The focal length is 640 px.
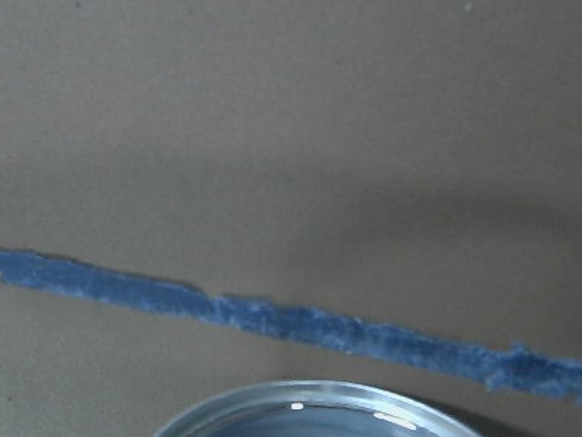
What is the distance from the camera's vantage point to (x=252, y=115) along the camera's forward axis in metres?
0.139

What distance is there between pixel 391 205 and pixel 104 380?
0.087 meters

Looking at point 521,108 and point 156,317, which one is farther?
point 156,317

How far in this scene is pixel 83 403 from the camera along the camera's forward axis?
0.167 metres

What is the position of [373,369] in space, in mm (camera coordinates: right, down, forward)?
(19, 35, 150)

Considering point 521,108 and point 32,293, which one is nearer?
point 521,108

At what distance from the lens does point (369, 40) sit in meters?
0.131

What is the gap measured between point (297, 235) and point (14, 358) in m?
0.086

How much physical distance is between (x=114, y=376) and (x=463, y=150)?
0.335 feet

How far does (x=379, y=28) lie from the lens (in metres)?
0.130

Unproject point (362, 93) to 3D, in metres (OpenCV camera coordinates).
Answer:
(0.015, -0.026, 0.134)

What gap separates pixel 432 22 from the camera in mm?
128

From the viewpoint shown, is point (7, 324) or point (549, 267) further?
point (7, 324)

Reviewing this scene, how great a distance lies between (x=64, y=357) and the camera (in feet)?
0.539

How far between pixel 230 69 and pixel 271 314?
0.185ft

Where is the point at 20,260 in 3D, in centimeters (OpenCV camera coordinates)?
(-6.8, 1.1, 15.8)

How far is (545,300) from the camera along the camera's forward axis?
14.0 cm

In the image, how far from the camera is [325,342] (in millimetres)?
150

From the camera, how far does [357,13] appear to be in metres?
0.130

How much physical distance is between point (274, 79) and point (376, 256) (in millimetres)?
44

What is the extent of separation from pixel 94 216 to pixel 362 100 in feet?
0.224
